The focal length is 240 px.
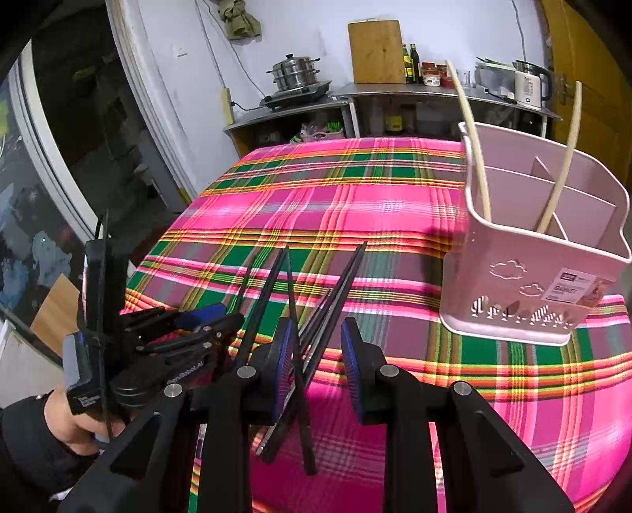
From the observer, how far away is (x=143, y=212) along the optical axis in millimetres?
2492

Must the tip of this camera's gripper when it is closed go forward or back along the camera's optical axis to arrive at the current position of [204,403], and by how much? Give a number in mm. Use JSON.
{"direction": "back", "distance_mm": 66}

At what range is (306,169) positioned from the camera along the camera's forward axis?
43.7 cm

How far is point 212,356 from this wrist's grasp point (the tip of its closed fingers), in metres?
0.079

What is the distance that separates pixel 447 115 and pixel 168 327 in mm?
1583

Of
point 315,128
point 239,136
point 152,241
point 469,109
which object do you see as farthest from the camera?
point 152,241

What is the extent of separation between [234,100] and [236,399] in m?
1.628

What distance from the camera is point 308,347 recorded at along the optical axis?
19.8 centimetres

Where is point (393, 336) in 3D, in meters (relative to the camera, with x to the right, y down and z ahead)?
(0.064, 0.059, 0.187)

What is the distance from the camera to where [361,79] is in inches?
45.16

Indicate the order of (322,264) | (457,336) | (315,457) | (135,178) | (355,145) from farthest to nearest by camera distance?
(135,178)
(355,145)
(322,264)
(457,336)
(315,457)

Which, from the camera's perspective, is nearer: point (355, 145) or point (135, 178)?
point (355, 145)

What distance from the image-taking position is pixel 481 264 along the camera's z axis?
12.1cm

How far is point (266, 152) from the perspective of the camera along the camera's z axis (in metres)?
0.580

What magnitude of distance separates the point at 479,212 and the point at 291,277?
0.188 metres

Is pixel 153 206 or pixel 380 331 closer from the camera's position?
pixel 380 331

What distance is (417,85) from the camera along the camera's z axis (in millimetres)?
989

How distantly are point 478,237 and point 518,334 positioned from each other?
0.113 meters

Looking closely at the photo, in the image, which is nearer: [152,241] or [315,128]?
[315,128]

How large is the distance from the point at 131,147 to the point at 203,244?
322.4cm

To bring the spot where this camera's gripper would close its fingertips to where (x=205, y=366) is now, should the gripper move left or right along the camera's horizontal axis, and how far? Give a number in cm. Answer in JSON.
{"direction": "left", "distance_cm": 7.5}

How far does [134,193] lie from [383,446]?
3.591 meters

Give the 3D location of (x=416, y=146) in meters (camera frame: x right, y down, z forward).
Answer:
(0.209, -0.242, 0.423)

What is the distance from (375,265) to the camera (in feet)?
0.792

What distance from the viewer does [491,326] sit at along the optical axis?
0.507 feet

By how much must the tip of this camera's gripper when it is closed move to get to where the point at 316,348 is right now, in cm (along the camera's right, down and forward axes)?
(0.1, 3.3, 6.6)

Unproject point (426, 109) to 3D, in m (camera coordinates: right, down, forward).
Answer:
(0.650, -0.909, 1.095)
